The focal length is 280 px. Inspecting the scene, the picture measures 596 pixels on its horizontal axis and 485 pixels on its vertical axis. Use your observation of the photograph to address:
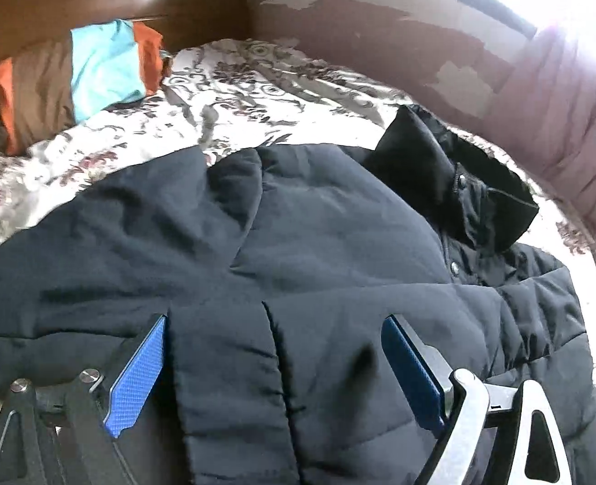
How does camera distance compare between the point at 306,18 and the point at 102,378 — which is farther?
the point at 306,18

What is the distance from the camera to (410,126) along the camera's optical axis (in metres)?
0.275

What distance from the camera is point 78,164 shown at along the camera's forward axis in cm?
34.0

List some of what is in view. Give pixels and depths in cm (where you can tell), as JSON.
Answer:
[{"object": "pink curtain", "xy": [568, 116]}, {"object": "dark padded jacket", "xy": [318, 280]}, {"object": "bed", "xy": [272, 70], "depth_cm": 77.4}]

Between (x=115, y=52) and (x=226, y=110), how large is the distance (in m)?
0.366

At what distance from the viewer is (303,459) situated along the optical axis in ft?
0.279

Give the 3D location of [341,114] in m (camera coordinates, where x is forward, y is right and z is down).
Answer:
(0.611, 0.108, -0.302)

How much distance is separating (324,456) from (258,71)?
0.956 m

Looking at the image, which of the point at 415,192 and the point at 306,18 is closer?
the point at 415,192

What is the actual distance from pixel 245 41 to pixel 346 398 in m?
1.185

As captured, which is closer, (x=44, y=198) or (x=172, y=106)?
(x=44, y=198)

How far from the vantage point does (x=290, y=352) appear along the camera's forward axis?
0.112m

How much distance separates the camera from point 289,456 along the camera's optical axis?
0.278ft

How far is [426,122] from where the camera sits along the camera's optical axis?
0.292m

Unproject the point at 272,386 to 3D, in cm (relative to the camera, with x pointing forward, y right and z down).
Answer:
(10.1, -0.9, 5.7)

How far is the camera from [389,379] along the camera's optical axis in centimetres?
11.2

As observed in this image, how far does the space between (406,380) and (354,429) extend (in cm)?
3.0

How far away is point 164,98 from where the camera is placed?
1.857ft
